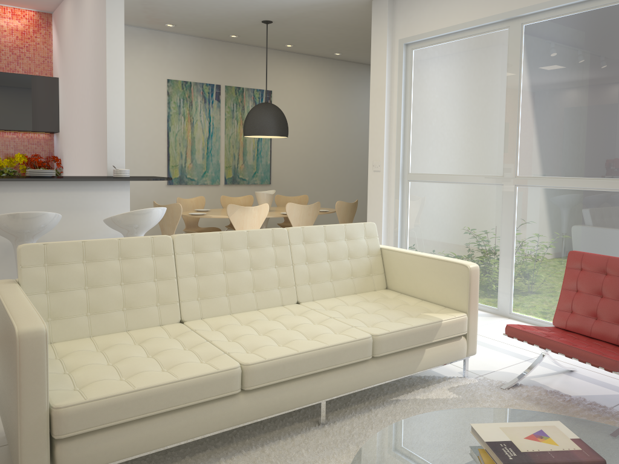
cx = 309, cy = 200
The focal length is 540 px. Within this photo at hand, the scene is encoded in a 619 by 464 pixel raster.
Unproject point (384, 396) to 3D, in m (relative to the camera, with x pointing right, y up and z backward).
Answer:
(0.43, -1.13, -3.10)

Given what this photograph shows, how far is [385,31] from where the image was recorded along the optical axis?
5788mm

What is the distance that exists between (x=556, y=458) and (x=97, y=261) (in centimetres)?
225

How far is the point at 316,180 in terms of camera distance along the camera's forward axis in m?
9.22

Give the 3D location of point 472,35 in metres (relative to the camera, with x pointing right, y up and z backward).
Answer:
(1.54, 1.56, -5.06)

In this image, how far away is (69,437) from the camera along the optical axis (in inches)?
79.2

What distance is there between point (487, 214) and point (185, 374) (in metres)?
3.53

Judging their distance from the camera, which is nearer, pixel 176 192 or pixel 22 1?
pixel 22 1

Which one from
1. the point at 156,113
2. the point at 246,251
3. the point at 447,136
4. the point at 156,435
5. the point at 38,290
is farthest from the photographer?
the point at 156,113

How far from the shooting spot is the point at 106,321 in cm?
276

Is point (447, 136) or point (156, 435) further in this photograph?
point (447, 136)

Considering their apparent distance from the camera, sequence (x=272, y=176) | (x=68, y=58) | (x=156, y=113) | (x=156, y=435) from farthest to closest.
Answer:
1. (x=272, y=176)
2. (x=156, y=113)
3. (x=68, y=58)
4. (x=156, y=435)

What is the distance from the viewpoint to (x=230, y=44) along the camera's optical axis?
8.12 metres

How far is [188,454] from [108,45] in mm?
3632

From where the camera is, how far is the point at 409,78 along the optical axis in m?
5.72

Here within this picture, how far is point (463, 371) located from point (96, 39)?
4247 millimetres

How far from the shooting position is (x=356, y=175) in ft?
31.9

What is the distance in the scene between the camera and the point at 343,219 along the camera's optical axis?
22.6ft

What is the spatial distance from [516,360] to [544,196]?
1.49m

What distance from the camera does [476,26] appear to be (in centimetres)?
498

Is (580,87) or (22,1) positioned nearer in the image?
(580,87)

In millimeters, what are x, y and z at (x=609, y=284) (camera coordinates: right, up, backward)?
(1795, -502, -3200)

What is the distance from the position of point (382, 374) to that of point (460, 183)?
2.77m
